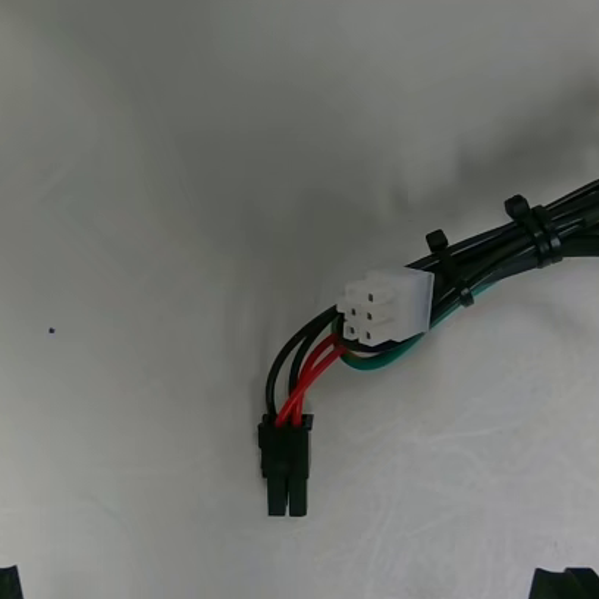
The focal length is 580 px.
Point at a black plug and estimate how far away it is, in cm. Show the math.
Pixel: (284, 458)
Edge pixels: (285, 425), (285, 514)
Apparent size = 514 - 425 = 89 px
Physical size ~ 2.5 cm
Distance from the camera = focal length * physical size / apparent size = 580 * 2.5 / 89 = 16.3 cm
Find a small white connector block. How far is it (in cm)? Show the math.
Pixel: (397, 306)
Edge pixels: (340, 312), (430, 302)
Apparent size = sqrt((430 - 340)**2 + (312 - 302)**2) = 91 px
Physical size ~ 2.0 cm
Distance from the camera = focal length * physical size / apparent size = 580 * 2.0 / 91 = 12.7 cm
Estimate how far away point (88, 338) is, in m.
0.164
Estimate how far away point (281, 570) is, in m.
0.164
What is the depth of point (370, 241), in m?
0.160
